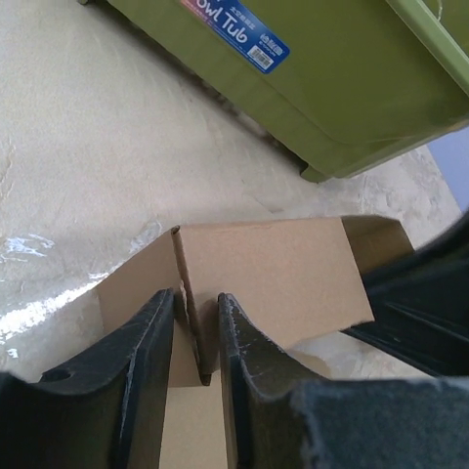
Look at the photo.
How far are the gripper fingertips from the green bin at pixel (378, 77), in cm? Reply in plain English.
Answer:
The gap from the gripper tips to the green bin at pixel (378, 77) is around 21.0 cm.
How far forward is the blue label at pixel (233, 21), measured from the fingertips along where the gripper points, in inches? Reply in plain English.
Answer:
Measured along the approach axis, the fingertips are short of the blue label at pixel (233, 21) by 7.9 in.
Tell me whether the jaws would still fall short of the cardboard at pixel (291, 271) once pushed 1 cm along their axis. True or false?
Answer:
True.
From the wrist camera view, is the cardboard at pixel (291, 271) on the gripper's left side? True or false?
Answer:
False.
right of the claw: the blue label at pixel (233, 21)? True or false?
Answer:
True.
